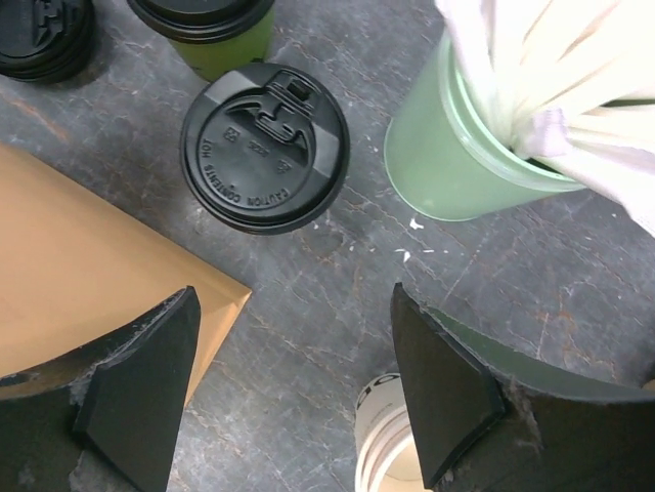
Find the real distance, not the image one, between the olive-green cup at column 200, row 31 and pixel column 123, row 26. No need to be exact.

About 154 mm

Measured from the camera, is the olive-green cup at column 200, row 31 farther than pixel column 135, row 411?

Yes

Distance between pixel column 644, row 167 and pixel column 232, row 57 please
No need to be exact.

About 223 mm

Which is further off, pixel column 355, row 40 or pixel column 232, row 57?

Pixel column 355, row 40

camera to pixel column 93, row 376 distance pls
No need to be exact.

About 74 mm

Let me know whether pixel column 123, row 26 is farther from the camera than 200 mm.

Yes

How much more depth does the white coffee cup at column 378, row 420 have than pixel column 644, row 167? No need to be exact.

About 96 mm

